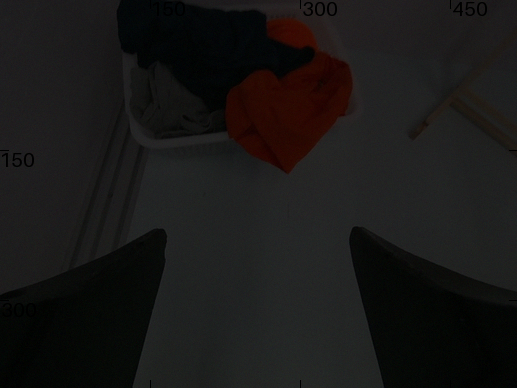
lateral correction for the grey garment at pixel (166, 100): left 13cm
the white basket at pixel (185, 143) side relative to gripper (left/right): left
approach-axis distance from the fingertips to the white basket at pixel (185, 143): 25cm
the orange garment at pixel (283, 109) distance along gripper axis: 25cm
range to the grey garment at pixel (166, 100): 43cm
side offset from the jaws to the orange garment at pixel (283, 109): right 3cm
